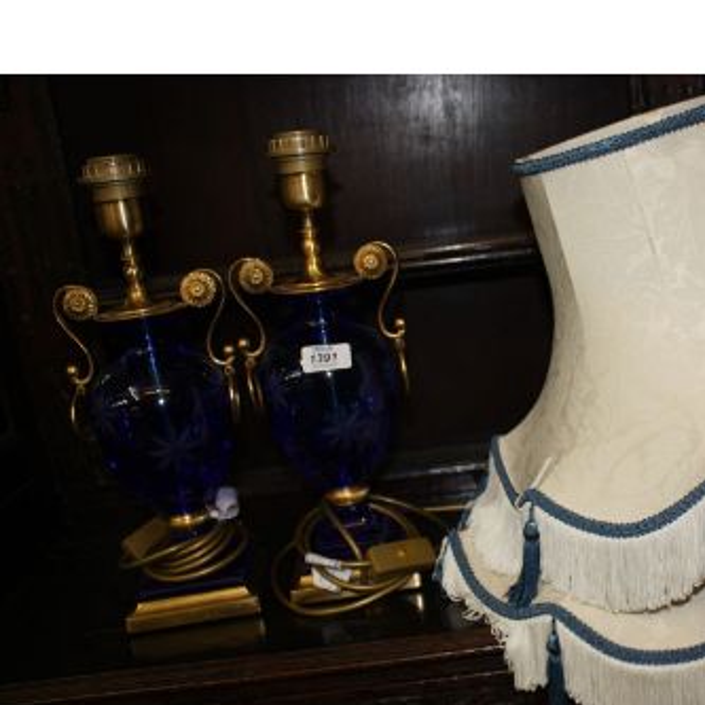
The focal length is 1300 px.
In real life, the brass lamp fitting at (x=121, y=214) is about 0.138 m long.
Edge to edge, the blue glass table lamp at (x=331, y=396) spans 0.137 m.
From one end to the other, the blue glass table lamp at (x=331, y=396) is roughly 0.438 m.
The actual distance between the blue glass table lamp at (x=331, y=396) and the brass lamp fitting at (x=121, y=214) is close to 0.242 m.
